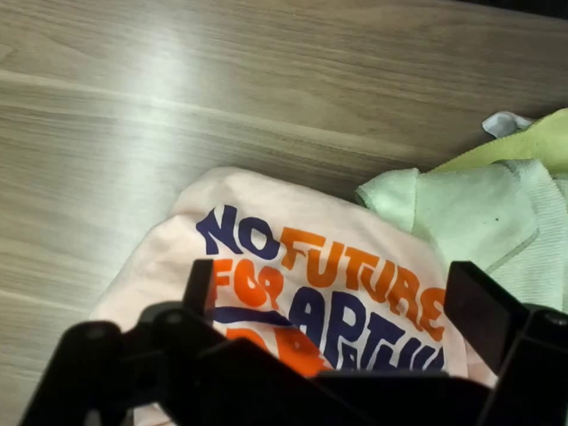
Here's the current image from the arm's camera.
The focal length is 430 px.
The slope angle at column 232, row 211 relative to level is 23°.
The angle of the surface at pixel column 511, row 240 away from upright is 68°.
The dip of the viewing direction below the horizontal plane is 83°.
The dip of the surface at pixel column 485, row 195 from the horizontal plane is 25°.
